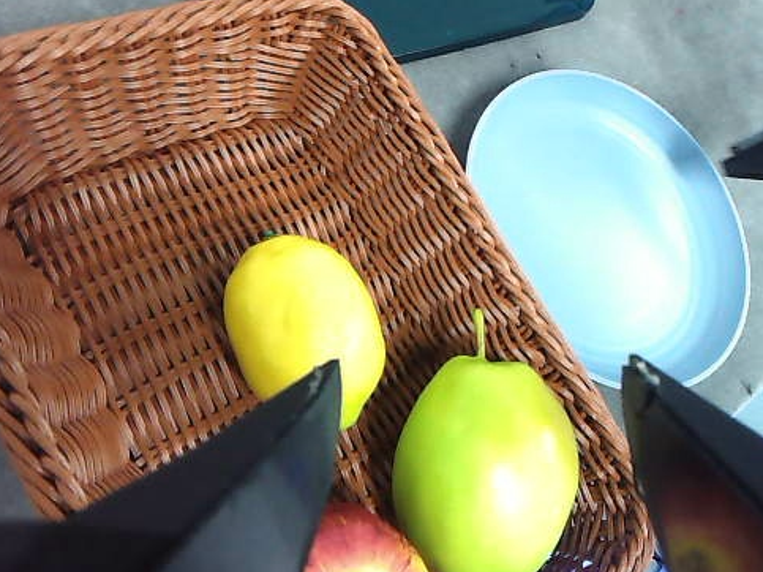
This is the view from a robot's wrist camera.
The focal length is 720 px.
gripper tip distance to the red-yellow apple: 14.8 cm.
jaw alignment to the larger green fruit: 0.1 cm to the right, then 10.0 cm down.
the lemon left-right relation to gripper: Left.
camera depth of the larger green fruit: 26.1 cm.
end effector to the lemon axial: 12.3 cm.
